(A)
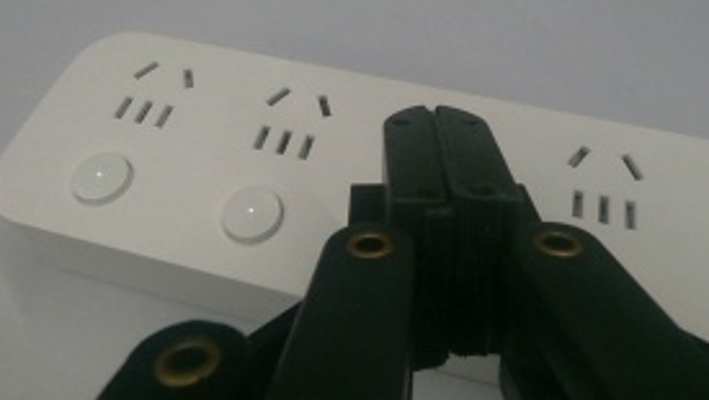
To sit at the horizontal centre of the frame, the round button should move right.
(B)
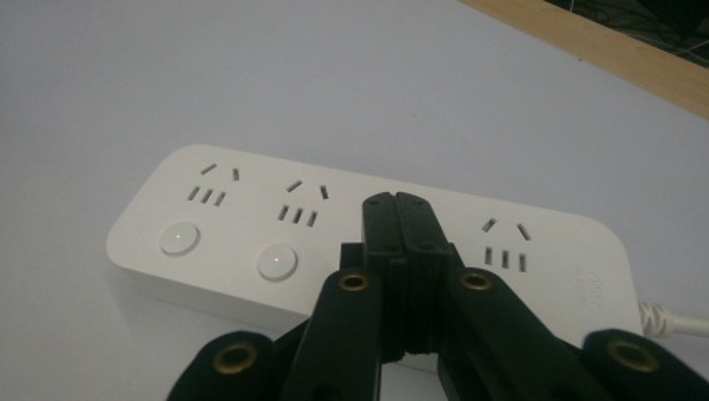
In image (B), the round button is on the left.
